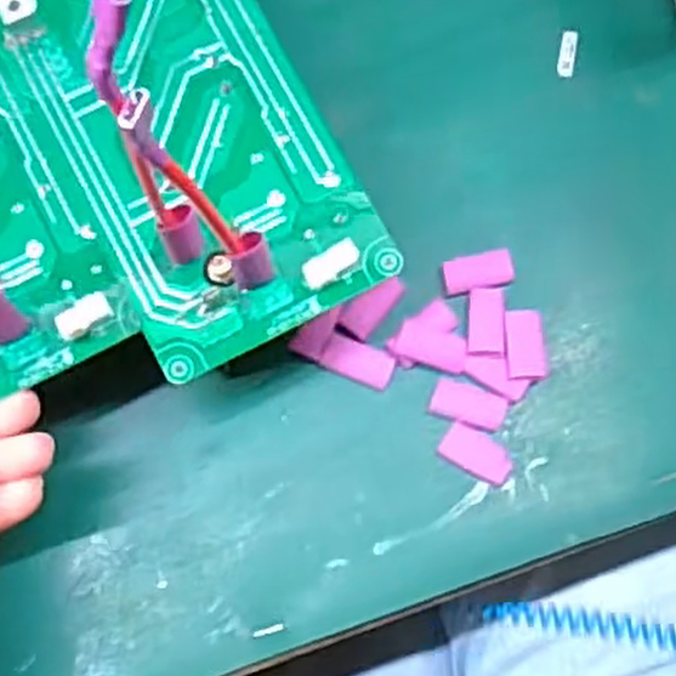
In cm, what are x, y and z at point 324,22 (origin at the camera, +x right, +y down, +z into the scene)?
(-0.5, -11.9, 36.1)

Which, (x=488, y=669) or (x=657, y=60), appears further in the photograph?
(x=488, y=669)

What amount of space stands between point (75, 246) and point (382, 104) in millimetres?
131

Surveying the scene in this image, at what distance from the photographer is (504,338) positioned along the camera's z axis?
31.9 centimetres

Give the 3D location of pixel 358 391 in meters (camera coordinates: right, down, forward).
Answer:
(0.007, 0.019, 0.320)

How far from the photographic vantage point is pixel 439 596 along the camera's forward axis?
0.992 feet

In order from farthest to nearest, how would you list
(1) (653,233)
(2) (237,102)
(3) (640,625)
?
1. (3) (640,625)
2. (1) (653,233)
3. (2) (237,102)

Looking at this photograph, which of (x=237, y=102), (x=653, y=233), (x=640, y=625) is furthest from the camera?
(x=640, y=625)

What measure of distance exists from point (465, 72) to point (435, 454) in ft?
0.480

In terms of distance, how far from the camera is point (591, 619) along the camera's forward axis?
1.408 feet

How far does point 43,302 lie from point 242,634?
4.98 inches

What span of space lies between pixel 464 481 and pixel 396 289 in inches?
2.84

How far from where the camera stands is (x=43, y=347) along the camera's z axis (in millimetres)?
275

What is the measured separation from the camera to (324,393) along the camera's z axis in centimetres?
32.0

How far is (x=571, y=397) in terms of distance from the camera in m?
0.319

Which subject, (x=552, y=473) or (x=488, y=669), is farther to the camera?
(x=488, y=669)

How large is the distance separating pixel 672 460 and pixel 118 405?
197mm

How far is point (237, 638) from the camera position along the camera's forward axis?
29.8 cm

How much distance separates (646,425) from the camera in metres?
0.317

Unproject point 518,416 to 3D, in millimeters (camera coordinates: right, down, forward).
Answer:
(63, 28, 316)

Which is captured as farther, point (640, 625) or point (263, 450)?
point (640, 625)

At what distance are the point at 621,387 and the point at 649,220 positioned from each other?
64mm

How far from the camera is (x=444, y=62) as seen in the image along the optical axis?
0.357 m
